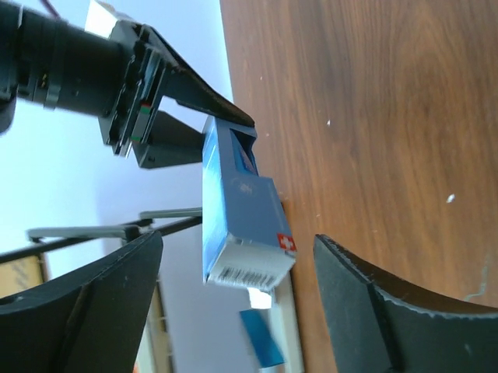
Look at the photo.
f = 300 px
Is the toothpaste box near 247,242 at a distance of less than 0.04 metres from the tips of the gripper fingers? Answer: Yes
